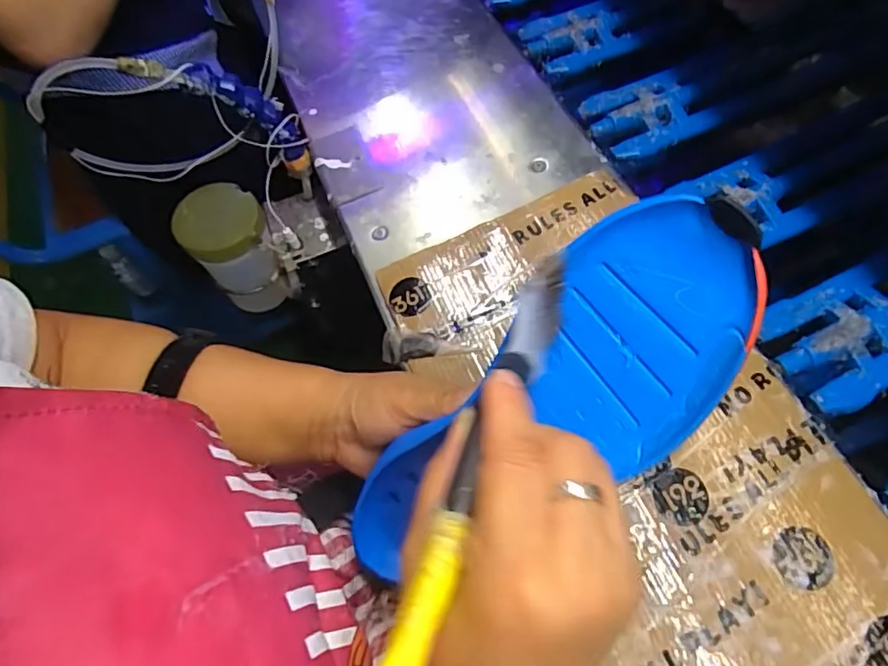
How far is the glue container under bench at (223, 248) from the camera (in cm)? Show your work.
Edges: (189, 193), (286, 299)
Physical span ~ 13.9 cm
Span in the image = sqrt((286 - 189)**2 + (299 - 193)**2) = 144 px
Focal length ~ 550 px
Depth = focal length * physical span / span in the image = 550 * 13.9 / 144 = 53.1 cm
